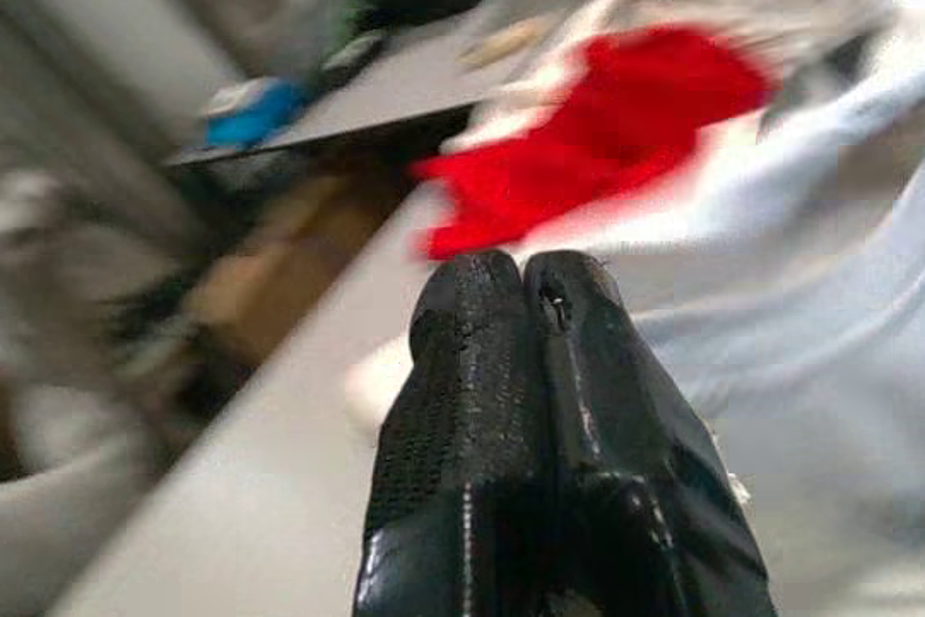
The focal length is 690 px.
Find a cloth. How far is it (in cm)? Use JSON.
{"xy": [653, 86], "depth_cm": 47.7}
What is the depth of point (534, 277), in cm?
8.5
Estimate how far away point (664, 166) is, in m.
0.466
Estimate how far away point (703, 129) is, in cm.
45.9
